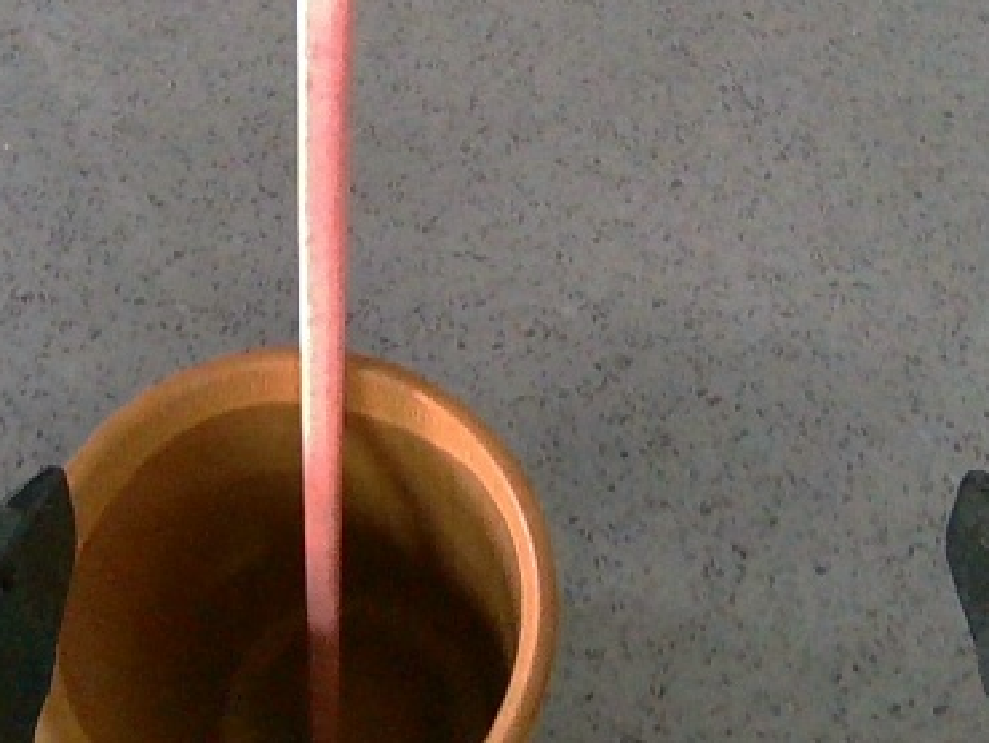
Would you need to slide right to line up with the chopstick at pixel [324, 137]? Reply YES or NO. NO
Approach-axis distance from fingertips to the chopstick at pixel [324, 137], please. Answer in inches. 2.3 inches
